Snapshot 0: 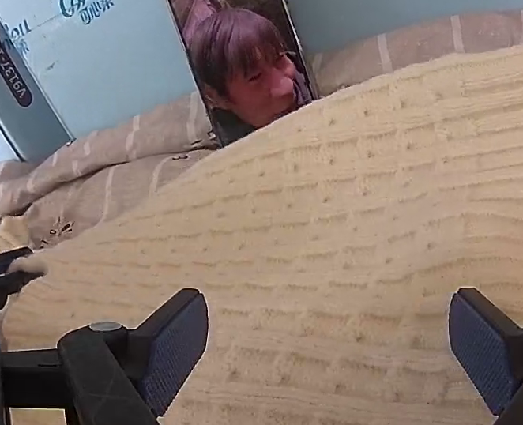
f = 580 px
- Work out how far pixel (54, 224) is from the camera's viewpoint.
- 42.3 cm
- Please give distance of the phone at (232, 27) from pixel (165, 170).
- 10.2 cm
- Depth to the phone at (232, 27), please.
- 35.1 cm
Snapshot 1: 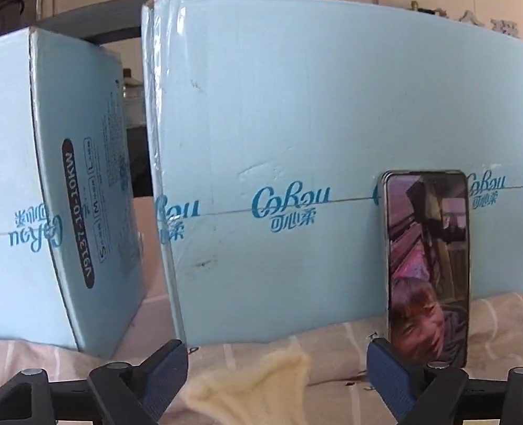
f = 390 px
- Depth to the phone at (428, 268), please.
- 26.3 cm
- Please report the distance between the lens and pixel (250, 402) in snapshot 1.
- 22.9 cm
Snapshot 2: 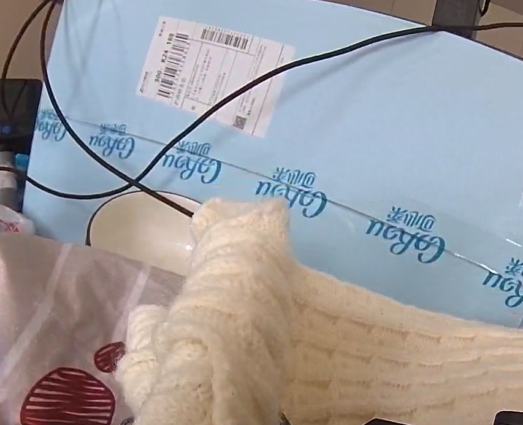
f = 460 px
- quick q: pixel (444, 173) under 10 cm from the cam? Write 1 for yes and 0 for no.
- 0
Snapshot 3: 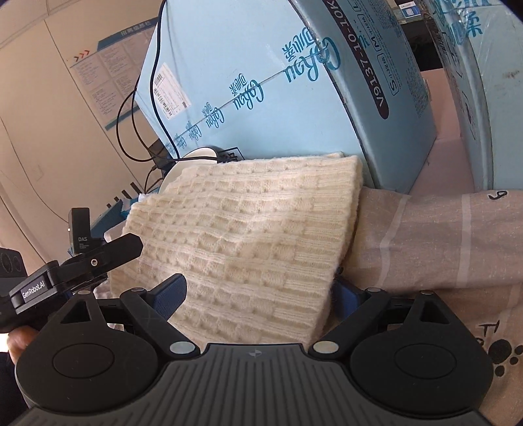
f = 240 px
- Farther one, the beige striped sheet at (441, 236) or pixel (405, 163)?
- pixel (405, 163)
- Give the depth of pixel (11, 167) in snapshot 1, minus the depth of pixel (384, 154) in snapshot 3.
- 7.3 cm
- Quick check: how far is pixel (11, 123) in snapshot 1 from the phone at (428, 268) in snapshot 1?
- 30.8 cm
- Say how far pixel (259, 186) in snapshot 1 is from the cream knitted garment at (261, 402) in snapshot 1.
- 13.8 cm
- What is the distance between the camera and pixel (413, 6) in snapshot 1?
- 328.6 cm
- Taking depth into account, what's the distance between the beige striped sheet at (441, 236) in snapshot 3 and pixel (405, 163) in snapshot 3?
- 10.0 cm
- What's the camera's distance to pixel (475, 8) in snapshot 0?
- 34.2 cm
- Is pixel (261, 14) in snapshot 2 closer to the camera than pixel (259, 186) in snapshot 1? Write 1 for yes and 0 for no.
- 0
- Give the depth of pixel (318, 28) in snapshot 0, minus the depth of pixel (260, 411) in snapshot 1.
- 14.4 cm
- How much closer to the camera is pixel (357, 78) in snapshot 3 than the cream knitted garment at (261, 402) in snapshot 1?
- 9.8 cm
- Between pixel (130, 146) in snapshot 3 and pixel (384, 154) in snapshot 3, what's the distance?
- 186.3 cm
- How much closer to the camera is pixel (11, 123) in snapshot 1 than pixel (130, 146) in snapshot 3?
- 140.9 cm
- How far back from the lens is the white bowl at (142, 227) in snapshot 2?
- 31.3 cm
